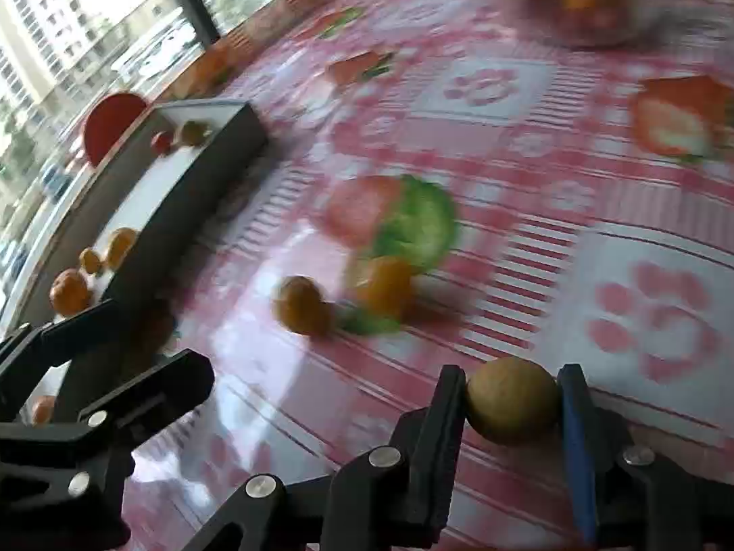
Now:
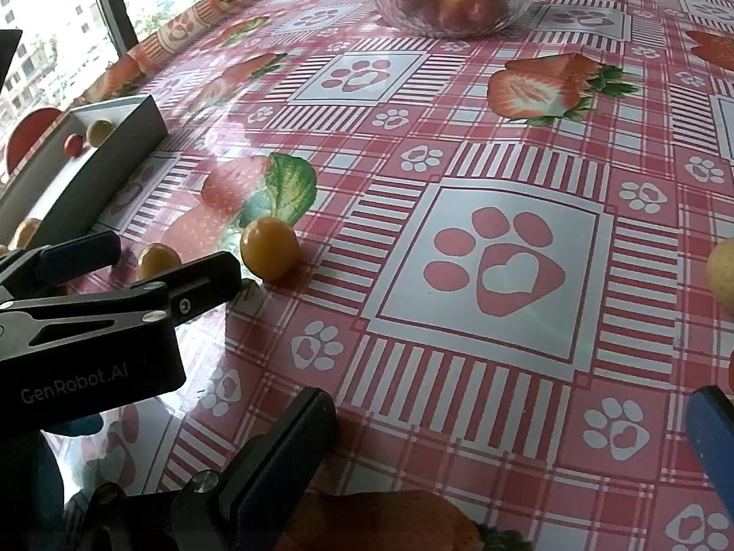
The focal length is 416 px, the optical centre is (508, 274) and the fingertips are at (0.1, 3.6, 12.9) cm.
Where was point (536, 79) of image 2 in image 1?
[675, 106]
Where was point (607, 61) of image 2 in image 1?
out of view
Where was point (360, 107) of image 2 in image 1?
[492, 126]
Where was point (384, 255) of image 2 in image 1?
[545, 308]
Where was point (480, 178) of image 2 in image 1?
[636, 226]
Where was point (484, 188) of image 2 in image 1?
[641, 238]
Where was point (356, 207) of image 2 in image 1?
[506, 250]
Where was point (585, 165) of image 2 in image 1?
out of view
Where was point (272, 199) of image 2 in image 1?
[411, 231]
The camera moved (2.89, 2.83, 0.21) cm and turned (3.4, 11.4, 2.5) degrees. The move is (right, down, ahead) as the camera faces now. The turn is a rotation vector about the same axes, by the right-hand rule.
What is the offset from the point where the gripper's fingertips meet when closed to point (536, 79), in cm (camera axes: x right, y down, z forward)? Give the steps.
Match in image 1: (675, 106)
Lens distortion: noticeable, but triangulation still works here
With the camera's turn undone = (675, 106) rotated by (-3.4, -11.4, -2.5) degrees = (576, 137)
Shift in y = 137 - 79 = 58 px
Pixels from centre = 137 - 274 = -137 px
Depth = (focal length × move down - pixels from centre × move ahead) / shift = (416 × 2.83 - (-137) × 0.21) / 58 = (1177.28 - (-28.77)) / 58 = 1206.05 / 58 = 20.8 cm
Right of the camera ≈ 1.5 cm
Down from the camera ≈ -10.5 cm
From the fingertips = (right, down, depth) - fingertips = (1.5, -10.5, 20.8) - (0.1, 3.6, 12.9) = (1.4, -14.1, 7.9) cm
Between the fingers? no
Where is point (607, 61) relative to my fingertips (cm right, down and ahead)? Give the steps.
Match in image 1: out of view, so can't triangulate
Depth by eye ≈ 23.1 cm
Right of the camera ≈ 6.2 cm
Down from the camera ≈ -13.4 cm
From the fingertips = (right, down, depth) - fingertips = (6.2, -13.4, 23.1) - (0.1, 3.6, 12.9) = (6.1, -17.0, 10.2) cm
Between the fingers? no
